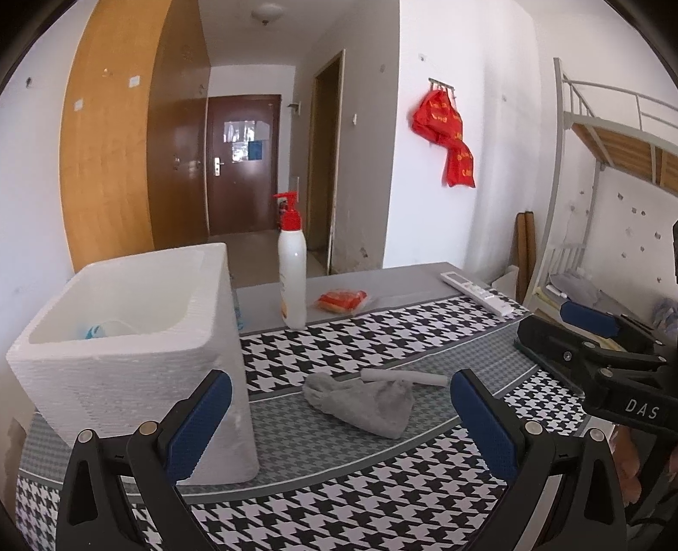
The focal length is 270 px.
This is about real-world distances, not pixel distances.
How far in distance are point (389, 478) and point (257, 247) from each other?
3.138m

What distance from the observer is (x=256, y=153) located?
3.300 m

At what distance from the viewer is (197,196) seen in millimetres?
2604

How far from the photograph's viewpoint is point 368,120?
1.478 meters

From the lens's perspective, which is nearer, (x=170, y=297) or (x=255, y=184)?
(x=170, y=297)

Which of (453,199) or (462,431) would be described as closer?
(462,431)

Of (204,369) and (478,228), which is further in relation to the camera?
(478,228)

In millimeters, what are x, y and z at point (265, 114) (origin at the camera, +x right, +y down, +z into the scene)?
(-1021, -2267, 3108)

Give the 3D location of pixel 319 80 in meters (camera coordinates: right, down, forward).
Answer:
(-0.199, -2.040, 2.207)

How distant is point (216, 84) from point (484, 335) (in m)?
4.052

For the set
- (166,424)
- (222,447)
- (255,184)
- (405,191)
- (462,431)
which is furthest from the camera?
(255,184)

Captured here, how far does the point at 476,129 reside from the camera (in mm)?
1400

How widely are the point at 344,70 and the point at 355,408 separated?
2287mm

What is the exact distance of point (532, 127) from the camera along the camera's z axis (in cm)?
157.3

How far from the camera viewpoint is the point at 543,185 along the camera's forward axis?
5.937 feet

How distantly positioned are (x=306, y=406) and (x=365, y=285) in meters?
0.320

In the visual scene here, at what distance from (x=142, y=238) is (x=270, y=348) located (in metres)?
1.196

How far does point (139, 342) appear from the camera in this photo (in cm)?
10.3

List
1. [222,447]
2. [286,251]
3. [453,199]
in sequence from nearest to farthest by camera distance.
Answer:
[222,447]
[286,251]
[453,199]

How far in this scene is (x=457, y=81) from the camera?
121.4 cm

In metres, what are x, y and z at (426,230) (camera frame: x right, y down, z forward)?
(0.544, -0.287, 1.570)

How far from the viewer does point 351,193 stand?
1.832m

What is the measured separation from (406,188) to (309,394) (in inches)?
53.59
